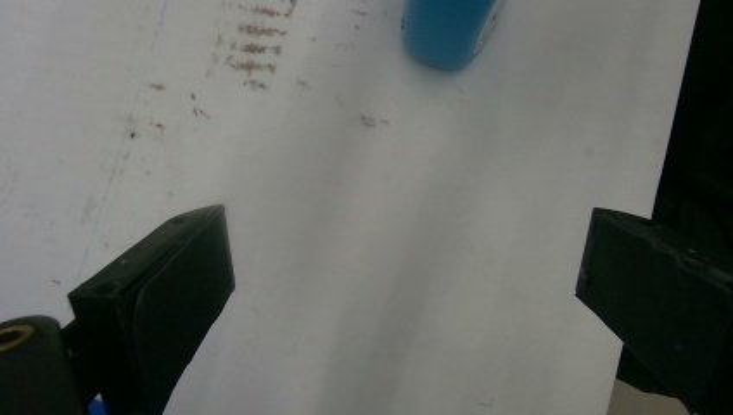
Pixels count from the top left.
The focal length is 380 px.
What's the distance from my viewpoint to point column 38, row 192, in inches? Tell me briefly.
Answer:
The camera sees point column 38, row 192 at a depth of 8.6 inches.
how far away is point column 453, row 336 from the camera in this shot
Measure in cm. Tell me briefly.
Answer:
Measured from the camera, point column 453, row 336 is 20.0 centimetres away.
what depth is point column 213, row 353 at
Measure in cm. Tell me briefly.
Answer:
The distance from the camera to point column 213, row 353 is 20.5 centimetres.
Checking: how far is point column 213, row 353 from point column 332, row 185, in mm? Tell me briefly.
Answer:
Going straight from point column 213, row 353 to point column 332, row 185 covers 113 millimetres.
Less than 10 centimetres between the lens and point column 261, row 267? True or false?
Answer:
false
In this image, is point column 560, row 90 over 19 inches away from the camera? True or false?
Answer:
false
